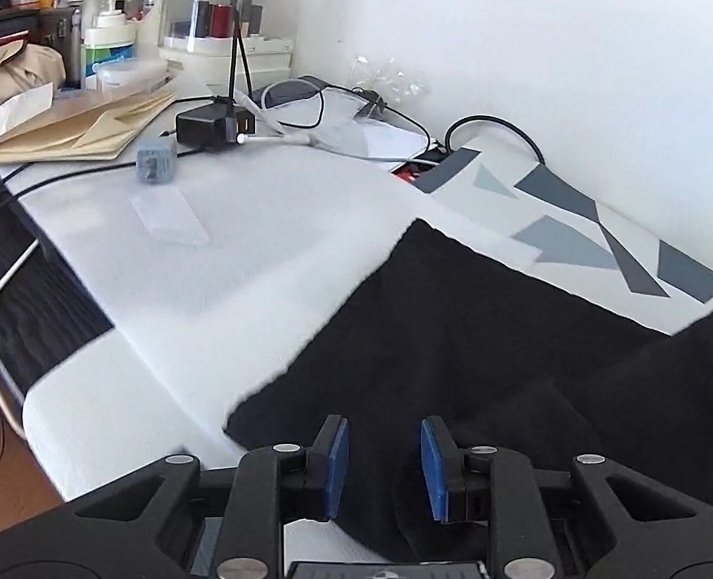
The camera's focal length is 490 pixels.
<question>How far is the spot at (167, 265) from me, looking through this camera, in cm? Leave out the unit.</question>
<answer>30.6</answer>
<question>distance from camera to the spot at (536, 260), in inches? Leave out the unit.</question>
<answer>16.4</answer>
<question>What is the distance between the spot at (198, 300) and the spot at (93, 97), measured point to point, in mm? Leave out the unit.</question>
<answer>434</answer>
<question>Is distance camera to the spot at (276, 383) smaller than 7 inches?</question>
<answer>No.</answer>
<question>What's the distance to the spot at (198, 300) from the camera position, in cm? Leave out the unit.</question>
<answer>29.3</answer>
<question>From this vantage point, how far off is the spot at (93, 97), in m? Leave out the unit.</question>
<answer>0.539</answer>
